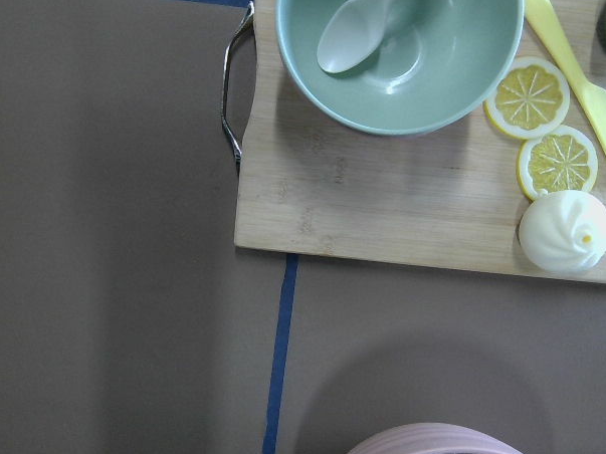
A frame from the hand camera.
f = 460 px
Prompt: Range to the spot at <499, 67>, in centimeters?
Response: The camera is 25.9 cm from the spot at <499, 67>.

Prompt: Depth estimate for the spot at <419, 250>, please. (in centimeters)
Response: 33.8 cm or so.

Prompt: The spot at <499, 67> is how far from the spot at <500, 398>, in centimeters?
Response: Close to 24.2 cm.

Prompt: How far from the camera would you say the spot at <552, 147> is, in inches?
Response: That's 13.1 in.

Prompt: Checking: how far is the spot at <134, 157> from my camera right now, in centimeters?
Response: It's roughly 34.0 cm from the lens.

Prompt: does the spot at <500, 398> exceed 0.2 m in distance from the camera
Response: Yes

